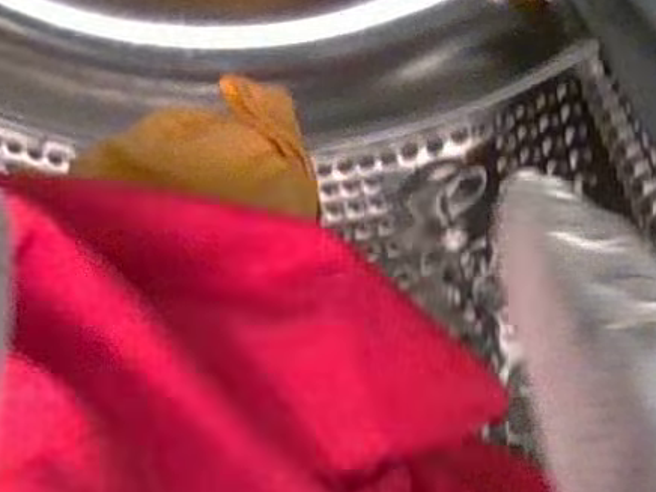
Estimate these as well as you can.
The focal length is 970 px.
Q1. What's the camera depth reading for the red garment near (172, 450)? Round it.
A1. 21cm

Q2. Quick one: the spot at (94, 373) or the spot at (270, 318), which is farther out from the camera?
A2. the spot at (270, 318)

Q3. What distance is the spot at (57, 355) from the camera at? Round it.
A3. 20cm

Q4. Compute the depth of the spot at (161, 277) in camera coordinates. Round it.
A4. 23cm

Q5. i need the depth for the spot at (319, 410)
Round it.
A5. 25cm

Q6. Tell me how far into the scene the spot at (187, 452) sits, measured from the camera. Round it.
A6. 22cm

